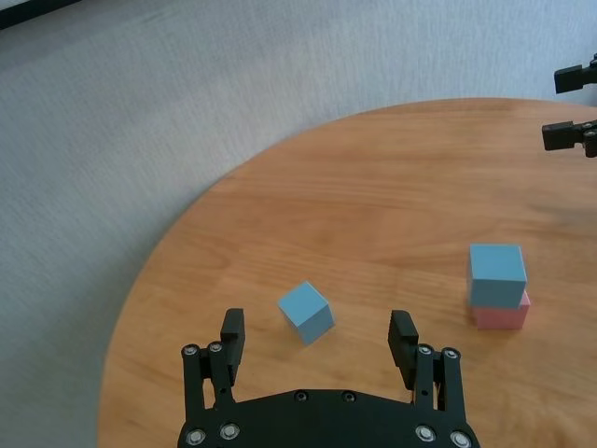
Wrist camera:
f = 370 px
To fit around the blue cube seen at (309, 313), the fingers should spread 3.2 cm.
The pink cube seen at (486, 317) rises 3.2 cm from the table.
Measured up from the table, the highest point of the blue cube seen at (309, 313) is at 3.1 cm.
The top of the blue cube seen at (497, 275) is 6.0 cm above the table.
